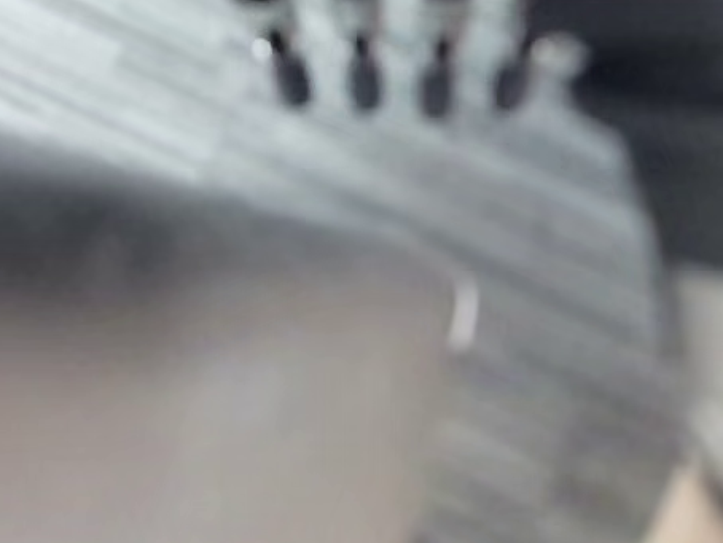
**From where this photo was taken, how far away is the spot at pixel column 327, row 505? Round it. Tell me briefly.**
12 cm from the camera.

**I'd like the distance from the camera to the spot at pixel column 269, row 51. Round it. Tell me briefly.**
About 12 cm from the camera.

**how far away is the spot at pixel column 32, row 343 from the camera in this shot
Round it. Answer in a sentence.**
The spot at pixel column 32, row 343 sits about 10 cm away.

**Camera-to-spot at pixel column 10, row 215 range? Round it. Answer in a sentence.**
That's 11 cm.

**Depth reading at the spot at pixel column 454, row 185? Round it. Tell me briefly.**
Approximately 46 cm.

**The spot at pixel column 32, row 343 is how far from the spot at pixel column 10, row 215? Round it. Tell me briefly.**
About 3 cm, straight-line.

**Of the spot at pixel column 390, row 421 and the spot at pixel column 67, row 371, which lies nearer to the camera? Answer in a sentence.**
That would be the spot at pixel column 67, row 371.

**What's the 3D distance the spot at pixel column 269, row 51 to the spot at pixel column 454, row 185? Round it. Answer in a sentence.**
It's about 35 cm.

